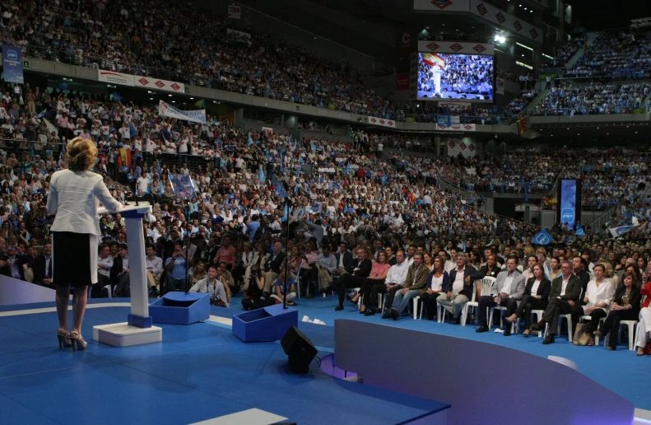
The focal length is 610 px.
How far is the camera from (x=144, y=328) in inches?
207

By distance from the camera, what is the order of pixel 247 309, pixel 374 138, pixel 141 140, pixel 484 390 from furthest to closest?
pixel 374 138, pixel 141 140, pixel 247 309, pixel 484 390

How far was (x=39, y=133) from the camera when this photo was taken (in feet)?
53.9

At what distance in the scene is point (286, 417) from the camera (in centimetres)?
353

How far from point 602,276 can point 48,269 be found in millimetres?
8515

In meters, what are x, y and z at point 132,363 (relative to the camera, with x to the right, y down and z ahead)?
(-1.44, 1.12, 4.56)

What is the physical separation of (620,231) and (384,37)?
23949mm

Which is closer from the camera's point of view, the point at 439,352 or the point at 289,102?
the point at 439,352

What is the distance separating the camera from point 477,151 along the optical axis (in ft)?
130

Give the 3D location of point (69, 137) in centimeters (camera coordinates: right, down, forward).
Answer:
(-735, -216, 1764)

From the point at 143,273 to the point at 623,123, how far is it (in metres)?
32.8

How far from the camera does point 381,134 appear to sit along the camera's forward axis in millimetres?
36875

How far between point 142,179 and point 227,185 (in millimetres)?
3023

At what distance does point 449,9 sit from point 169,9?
1598cm

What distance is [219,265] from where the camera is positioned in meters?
10.8

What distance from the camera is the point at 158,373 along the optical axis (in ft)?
14.2

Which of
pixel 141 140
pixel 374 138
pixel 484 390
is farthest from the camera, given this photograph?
pixel 374 138

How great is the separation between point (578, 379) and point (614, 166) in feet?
108

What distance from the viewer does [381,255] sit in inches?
449

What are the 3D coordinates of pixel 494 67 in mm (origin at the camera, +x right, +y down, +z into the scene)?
(10044, -8598, 36594)

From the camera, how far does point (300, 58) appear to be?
1326 inches

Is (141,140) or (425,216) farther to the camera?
(425,216)
